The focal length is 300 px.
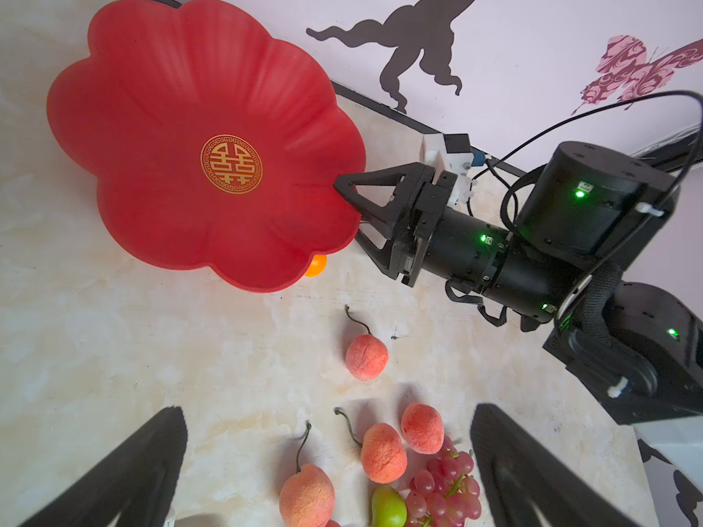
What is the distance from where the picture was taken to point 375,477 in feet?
0.892

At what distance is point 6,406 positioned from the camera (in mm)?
172

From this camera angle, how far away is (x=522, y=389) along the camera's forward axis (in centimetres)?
46.5

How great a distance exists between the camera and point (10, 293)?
182 millimetres

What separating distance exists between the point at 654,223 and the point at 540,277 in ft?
0.227

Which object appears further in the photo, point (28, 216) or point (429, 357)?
point (429, 357)

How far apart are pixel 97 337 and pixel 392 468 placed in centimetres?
25.2

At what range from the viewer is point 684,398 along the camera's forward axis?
199 mm

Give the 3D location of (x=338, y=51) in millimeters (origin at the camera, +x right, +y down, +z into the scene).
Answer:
(-19, -262, 390)

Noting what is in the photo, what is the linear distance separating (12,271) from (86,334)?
0.059 meters

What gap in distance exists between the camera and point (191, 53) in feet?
0.853

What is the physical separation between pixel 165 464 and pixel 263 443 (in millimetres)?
189

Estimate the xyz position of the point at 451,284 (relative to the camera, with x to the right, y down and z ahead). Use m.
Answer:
(0.084, 0.016, 0.269)

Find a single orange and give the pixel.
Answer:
(316, 266)

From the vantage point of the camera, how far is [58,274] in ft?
0.648

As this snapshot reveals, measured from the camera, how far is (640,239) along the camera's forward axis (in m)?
0.200

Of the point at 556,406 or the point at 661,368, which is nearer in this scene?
the point at 661,368
